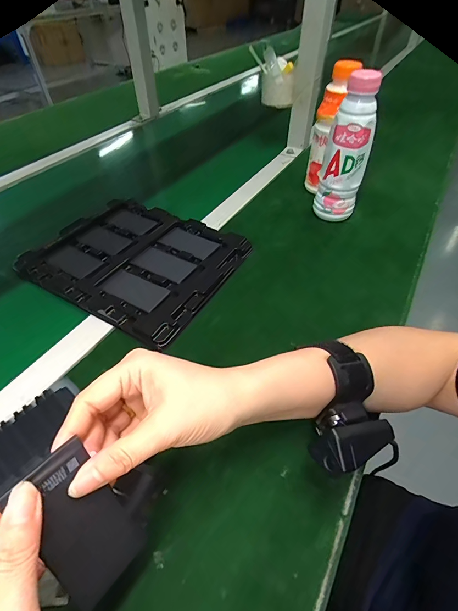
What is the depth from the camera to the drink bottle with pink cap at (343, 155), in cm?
51.6
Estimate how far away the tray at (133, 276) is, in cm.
47.5
